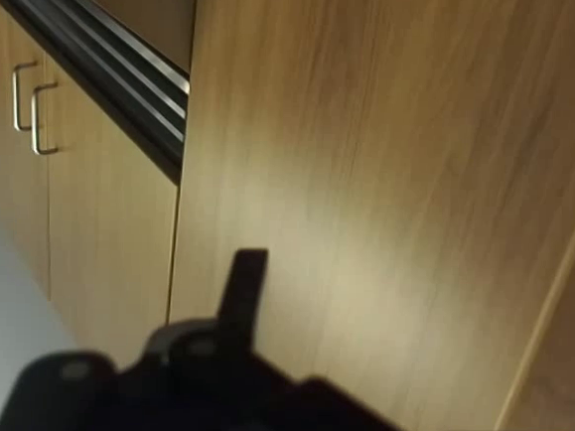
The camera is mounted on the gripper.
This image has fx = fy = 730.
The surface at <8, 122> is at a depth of 114.7cm.
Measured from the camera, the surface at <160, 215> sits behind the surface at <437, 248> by 31.5cm.
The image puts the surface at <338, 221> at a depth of 54.1cm.
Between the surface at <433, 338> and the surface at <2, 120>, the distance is 91.3cm.
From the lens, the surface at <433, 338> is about 48.6cm away.
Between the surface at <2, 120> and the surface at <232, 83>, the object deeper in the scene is the surface at <2, 120>.
